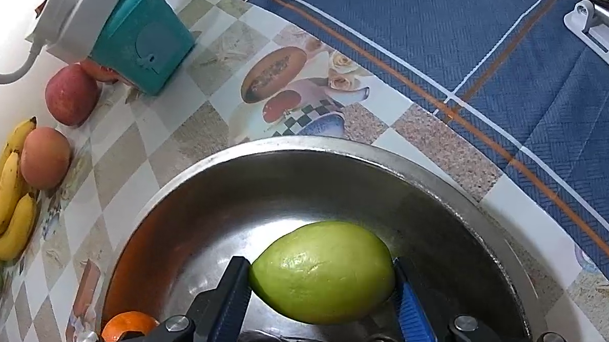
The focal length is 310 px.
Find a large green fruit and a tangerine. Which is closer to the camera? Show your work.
Large green fruit: at (326, 271), depth ≈ 9.9 cm
Tangerine: at (129, 322), depth ≈ 12.9 cm
Compare the depths: 9.9 < 12.9
Answer: large green fruit
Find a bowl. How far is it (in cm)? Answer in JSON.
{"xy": [243, 197], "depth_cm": 16.3}
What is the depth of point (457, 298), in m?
0.117
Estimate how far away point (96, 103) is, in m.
0.312
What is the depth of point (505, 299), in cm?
9.3
